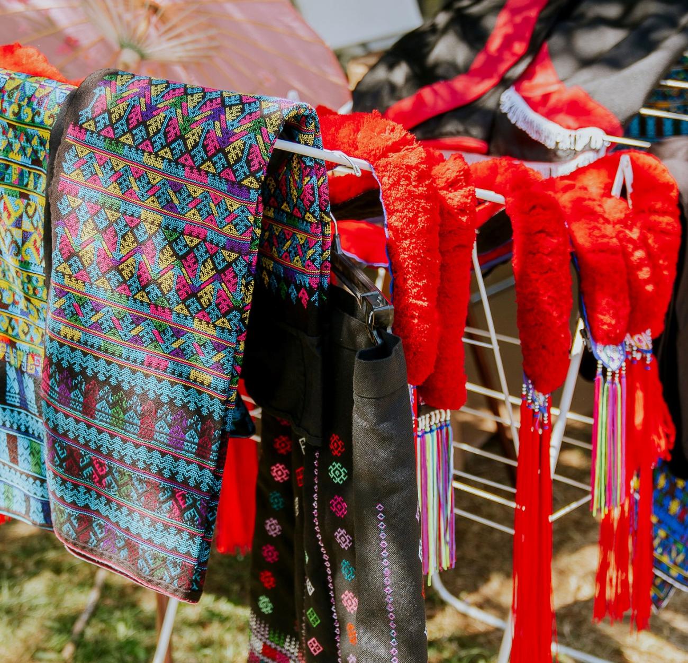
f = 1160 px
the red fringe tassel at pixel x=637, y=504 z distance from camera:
6 ft
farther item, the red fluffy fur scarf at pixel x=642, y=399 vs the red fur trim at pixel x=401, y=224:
The red fluffy fur scarf
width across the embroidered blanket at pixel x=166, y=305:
1 ft
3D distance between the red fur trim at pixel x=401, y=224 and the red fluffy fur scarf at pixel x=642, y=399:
2 ft
